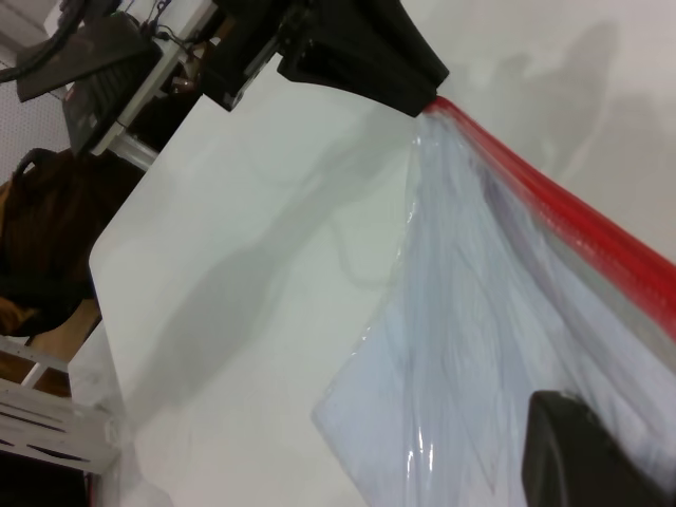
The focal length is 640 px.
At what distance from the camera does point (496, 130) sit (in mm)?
411

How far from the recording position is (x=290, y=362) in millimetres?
457

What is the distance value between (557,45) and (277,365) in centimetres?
28.4

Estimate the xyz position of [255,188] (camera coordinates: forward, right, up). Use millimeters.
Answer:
(589, -71, 65)

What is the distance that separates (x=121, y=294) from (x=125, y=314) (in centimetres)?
3.4

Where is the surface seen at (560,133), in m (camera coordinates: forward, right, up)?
(0.374, 0.132, 0.073)

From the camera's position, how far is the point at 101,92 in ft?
3.539

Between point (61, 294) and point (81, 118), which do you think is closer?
point (81, 118)

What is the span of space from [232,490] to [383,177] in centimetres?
24.4

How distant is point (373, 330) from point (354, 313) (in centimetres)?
2.5

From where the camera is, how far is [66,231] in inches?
66.70

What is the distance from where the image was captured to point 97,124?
102.5 centimetres

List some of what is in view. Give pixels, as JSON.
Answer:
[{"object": "bag", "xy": [465, 360]}]

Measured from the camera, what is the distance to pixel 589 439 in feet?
0.336

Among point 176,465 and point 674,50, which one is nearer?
point 674,50

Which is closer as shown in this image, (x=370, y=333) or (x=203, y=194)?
(x=370, y=333)

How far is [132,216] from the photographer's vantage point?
2.484 ft

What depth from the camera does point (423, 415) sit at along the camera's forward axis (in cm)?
34.2
